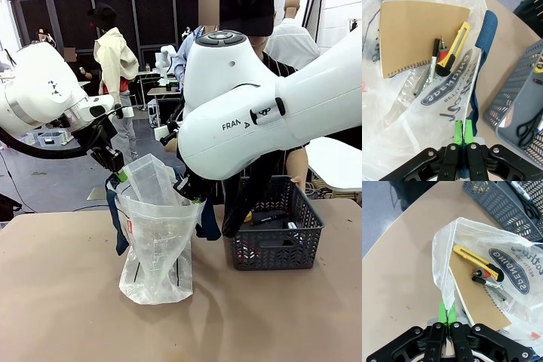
lens-to-surface at column 426, row 155 distance - 89 millimetres
the grey lattice basket seen at column 505, row 109 distance from viewpoint - 276 millimetres
the surface at column 383, row 109 vs the tan spiral notebook seen at column 415, row 34 nearer camera - The tan spiral notebook seen at column 415, row 34
the surface at column 410, row 101 range from camera - 342 millimetres
nearer to lens (the surface at column 446, row 8 / the surface at column 526, row 32) - The surface at column 446, row 8
point-to-point distance the grey lattice basket seen at column 505, row 109–the tan spiral notebook seen at column 415, row 34 - 240 millimetres
the surface at column 364, row 121 z-depth - 326 millimetres
depth of the surface at column 405, row 82 - 342 millimetres
